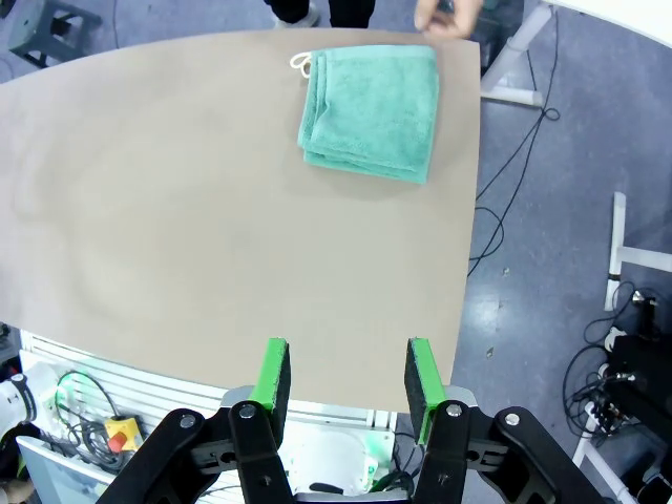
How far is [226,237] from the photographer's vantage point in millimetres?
576

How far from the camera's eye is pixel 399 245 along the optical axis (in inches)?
21.60

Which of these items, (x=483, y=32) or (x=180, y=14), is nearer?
(x=483, y=32)

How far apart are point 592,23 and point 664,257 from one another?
3.640 feet

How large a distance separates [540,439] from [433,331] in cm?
48.3

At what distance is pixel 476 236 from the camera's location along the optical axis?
139.7 centimetres

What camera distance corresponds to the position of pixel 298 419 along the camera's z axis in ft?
2.44

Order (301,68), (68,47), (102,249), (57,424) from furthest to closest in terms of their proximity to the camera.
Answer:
1. (68,47)
2. (57,424)
3. (102,249)
4. (301,68)

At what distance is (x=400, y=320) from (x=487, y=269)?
3.209 feet

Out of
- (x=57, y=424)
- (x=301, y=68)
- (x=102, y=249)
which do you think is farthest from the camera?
(x=57, y=424)

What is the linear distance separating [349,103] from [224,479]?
2.813 feet

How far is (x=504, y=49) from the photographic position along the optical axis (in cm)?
92.3

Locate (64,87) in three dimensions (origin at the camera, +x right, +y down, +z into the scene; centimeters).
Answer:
(-56.6, -36.1, 58.5)

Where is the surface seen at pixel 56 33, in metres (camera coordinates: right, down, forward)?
(-1.519, -1.234, 1.367)

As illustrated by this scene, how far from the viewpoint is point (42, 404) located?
72.6cm

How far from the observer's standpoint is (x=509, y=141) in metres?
1.34

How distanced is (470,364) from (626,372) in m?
0.67

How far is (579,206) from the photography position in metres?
1.33

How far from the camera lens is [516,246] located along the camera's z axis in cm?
138.0

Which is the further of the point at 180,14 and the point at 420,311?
the point at 180,14

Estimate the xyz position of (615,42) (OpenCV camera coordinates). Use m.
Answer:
(1.297, -1.018, 1.206)

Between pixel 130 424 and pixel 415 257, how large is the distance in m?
0.75

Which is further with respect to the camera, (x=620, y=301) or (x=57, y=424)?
(x=620, y=301)
